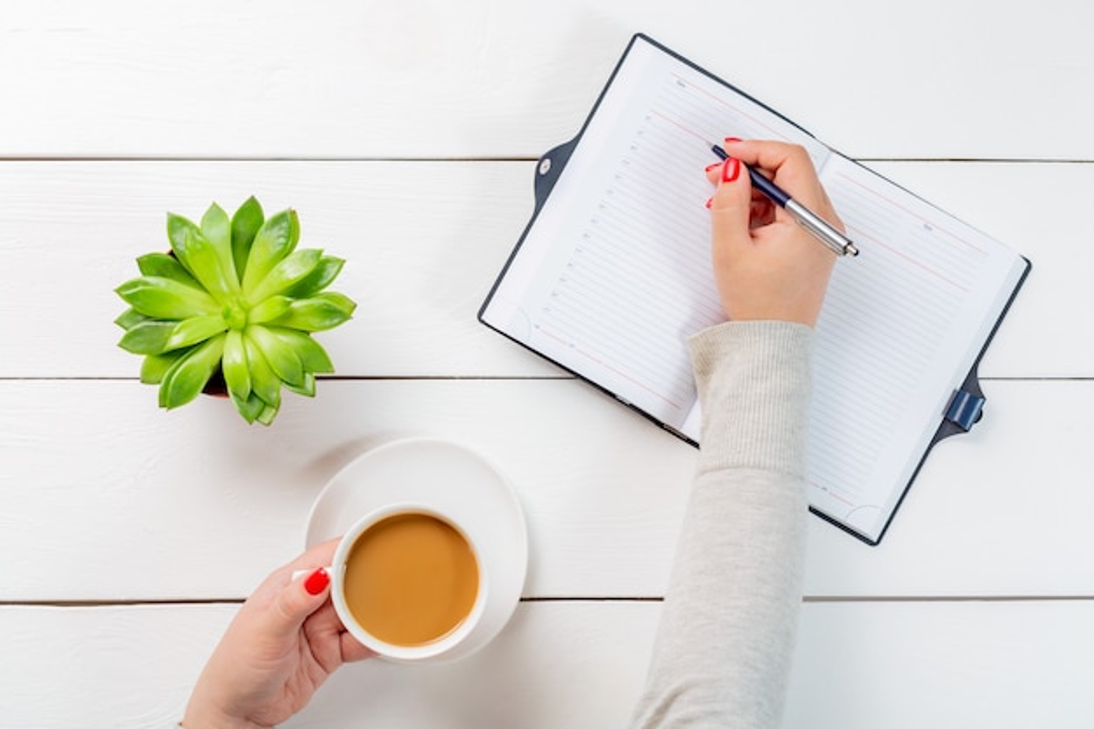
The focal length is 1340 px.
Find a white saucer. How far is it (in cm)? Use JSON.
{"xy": [446, 495], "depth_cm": 86.8}
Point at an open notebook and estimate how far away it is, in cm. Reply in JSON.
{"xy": [663, 287], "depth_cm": 89.0}
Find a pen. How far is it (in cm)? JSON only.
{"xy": [797, 210], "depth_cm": 84.3}
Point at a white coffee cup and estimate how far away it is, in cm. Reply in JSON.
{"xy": [408, 583], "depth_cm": 82.3}
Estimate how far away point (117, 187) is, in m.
0.90
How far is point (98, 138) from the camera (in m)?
0.91
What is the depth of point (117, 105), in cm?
90.7
